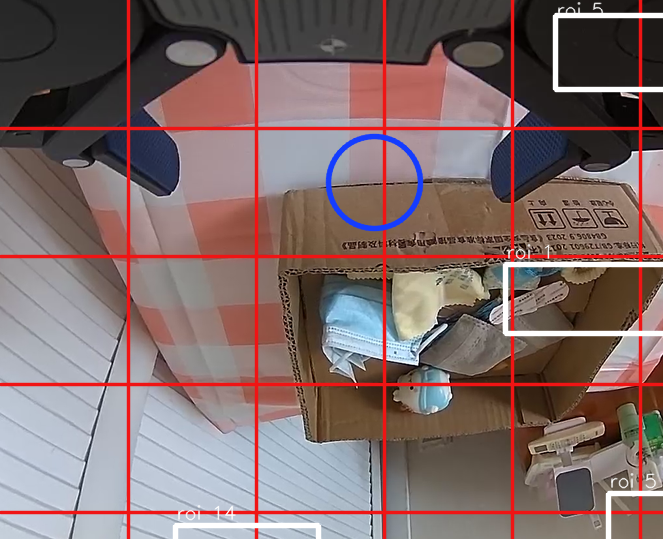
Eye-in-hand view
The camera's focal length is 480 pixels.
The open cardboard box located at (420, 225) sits 11.1 inches from the camera.
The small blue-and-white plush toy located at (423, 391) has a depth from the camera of 16.9 inches.
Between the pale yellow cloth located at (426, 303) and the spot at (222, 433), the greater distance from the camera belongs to the spot at (222, 433).
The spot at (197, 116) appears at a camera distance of 11.0 inches.
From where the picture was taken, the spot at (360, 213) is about 11.5 inches away.
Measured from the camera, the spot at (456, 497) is 38.4 inches away.
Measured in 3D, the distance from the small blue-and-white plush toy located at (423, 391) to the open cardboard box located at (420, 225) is 8.0 inches.
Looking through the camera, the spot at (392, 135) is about 11.6 inches away.
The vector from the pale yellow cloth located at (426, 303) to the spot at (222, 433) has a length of 15.1 inches.
